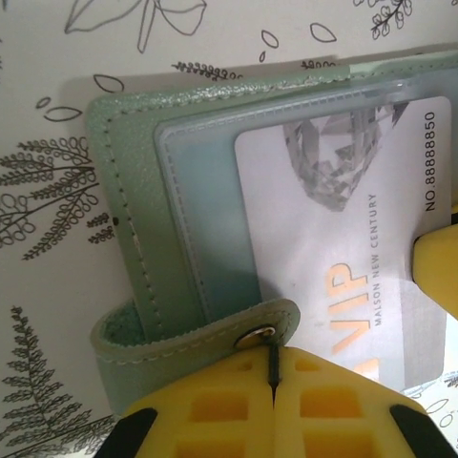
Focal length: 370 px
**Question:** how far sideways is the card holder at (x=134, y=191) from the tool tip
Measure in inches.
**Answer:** 1.1 inches left

